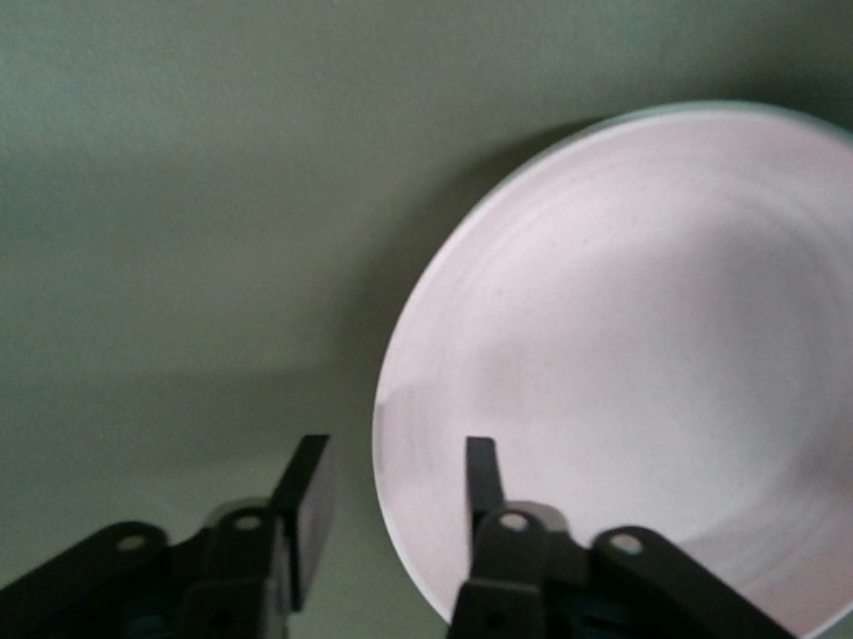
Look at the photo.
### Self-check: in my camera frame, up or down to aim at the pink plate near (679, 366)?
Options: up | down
up

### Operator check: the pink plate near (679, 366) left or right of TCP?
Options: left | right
right

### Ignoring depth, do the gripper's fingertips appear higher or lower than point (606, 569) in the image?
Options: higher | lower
higher

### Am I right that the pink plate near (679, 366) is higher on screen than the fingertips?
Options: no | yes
yes

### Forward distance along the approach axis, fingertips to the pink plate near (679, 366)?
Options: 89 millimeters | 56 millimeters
56 millimeters

